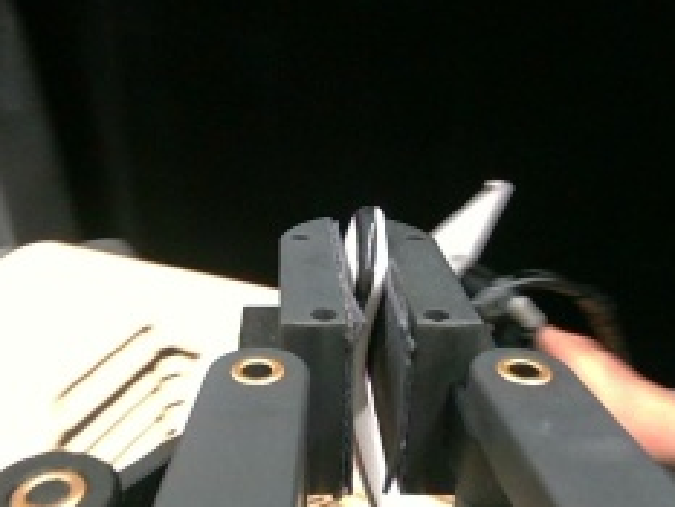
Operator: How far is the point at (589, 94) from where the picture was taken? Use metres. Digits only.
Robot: 1.044
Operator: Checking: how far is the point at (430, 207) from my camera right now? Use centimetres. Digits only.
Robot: 123.0
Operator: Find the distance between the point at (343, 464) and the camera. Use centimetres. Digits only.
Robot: 8.6
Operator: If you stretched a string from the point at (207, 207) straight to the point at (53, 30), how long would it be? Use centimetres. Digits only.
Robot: 53.0
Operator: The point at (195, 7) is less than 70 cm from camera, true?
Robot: No.
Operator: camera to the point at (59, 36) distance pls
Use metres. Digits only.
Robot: 1.400
